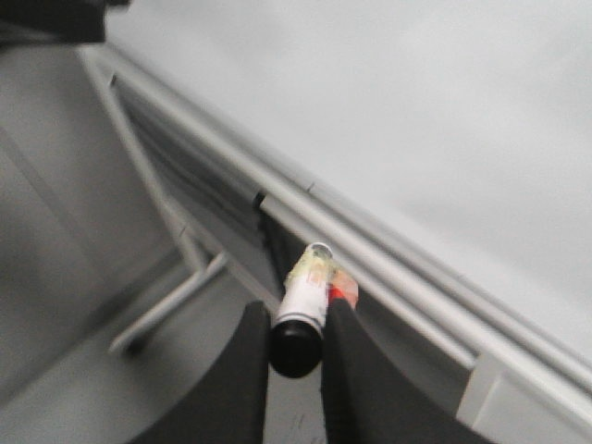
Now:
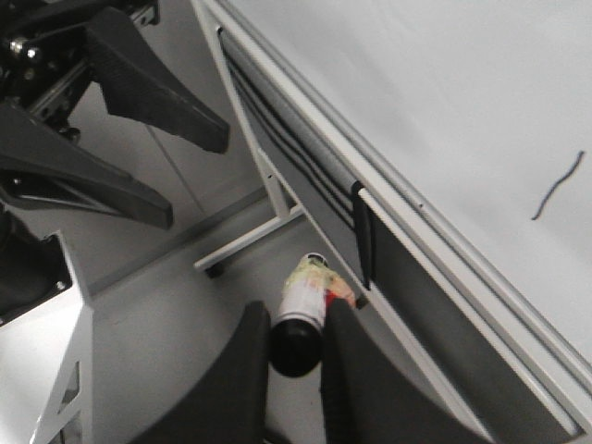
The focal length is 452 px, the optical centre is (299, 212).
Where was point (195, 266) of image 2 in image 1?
[112, 347]
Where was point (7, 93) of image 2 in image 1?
out of view
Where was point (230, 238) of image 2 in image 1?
[148, 310]
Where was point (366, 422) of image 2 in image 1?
on the gripper
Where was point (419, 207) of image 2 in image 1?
[310, 188]
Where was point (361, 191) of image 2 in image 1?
[262, 203]
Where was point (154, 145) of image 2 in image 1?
[51, 220]
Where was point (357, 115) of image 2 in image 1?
[242, 120]
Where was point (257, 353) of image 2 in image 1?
on the gripper
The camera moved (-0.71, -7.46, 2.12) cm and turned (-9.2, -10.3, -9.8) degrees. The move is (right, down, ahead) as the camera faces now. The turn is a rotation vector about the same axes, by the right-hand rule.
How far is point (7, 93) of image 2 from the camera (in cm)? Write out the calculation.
In image 1: out of view, so can't triangulate
Estimated depth ≈ 17.8 cm
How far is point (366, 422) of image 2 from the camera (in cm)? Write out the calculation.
In image 1: it moves with the camera, so can't triangulate
Estimated depth ≈ 6.5 cm
